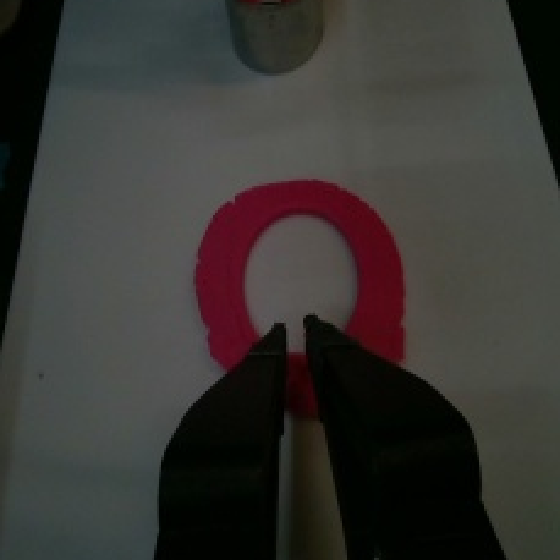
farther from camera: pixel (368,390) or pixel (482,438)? Pixel (482,438).
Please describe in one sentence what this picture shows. A dark two-fingered gripper is positioned over a pinkish-red ring-shaped object on a pale surface, with the lower part of a greyish cylindrical object visible at the top.
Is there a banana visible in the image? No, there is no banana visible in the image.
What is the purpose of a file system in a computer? A file system organises how data is stored on and retrieved from a storage device.
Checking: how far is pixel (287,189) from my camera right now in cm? 18.2 cm.
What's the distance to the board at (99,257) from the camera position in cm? 18.3 cm.
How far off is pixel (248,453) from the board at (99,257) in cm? 14.0 cm.
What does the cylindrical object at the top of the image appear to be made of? Apparently metal
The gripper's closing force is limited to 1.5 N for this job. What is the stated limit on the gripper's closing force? The stated limit on the gripper's closing force is 1.5 N.
